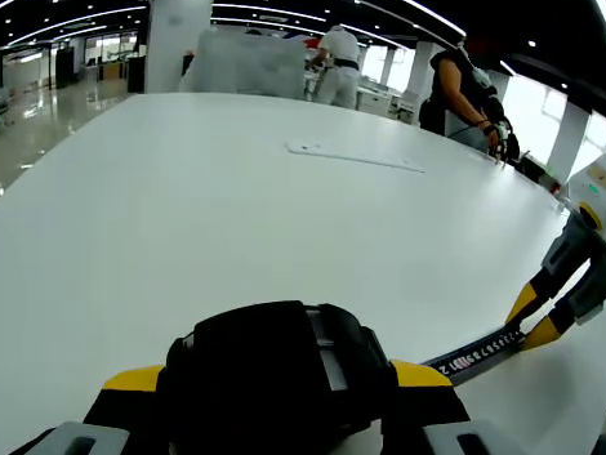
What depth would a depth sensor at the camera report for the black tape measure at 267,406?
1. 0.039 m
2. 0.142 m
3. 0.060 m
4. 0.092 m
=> 3
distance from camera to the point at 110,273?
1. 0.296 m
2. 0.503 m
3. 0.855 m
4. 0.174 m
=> 4
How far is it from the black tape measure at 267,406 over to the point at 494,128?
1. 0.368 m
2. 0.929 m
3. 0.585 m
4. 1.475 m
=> 4
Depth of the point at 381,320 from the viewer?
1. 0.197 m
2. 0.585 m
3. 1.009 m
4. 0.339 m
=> 1
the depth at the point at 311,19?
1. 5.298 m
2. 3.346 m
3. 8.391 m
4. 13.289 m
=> 1
